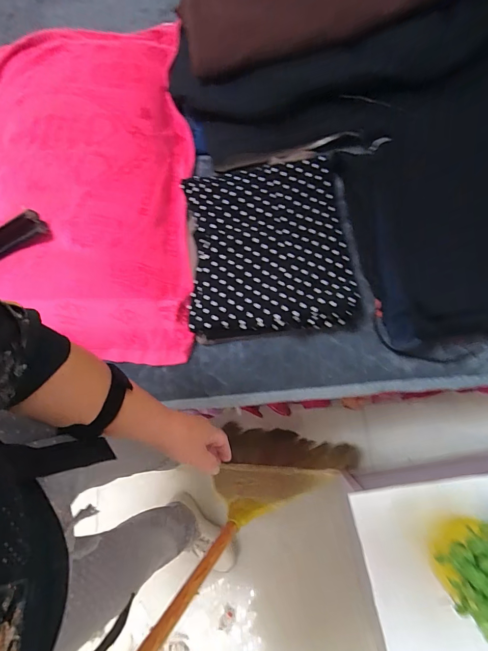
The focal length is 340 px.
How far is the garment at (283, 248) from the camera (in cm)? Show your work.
Edges: (271, 164), (271, 333)
Real size ≈ 28.6 cm
Size in pixels = 333 - 164 = 169 px
Depth = focal length × real size / size in pixels = 340 × 28.6 / 169 = 57.5 cm
